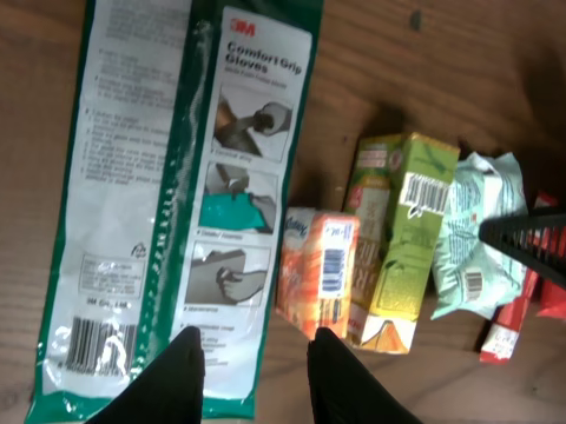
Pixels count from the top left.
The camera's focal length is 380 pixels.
[request] How far is the surface at (x=268, y=132) from where the picture was taken?
[reply] Approx. 9.4 inches.
[request] What is the distance between the surface at (x=20, y=39) and the surface at (x=321, y=385), measured point to point?
[reply] Approx. 9.0 inches.
[request] how far away is the surface at (x=268, y=132) from the surface at (x=124, y=140)
[reply] Approx. 3.4 inches.
[request] Am I right that the surface at (x=124, y=140) is closer to the camera than the surface at (x=321, y=385), or not?
[reply] Nope.
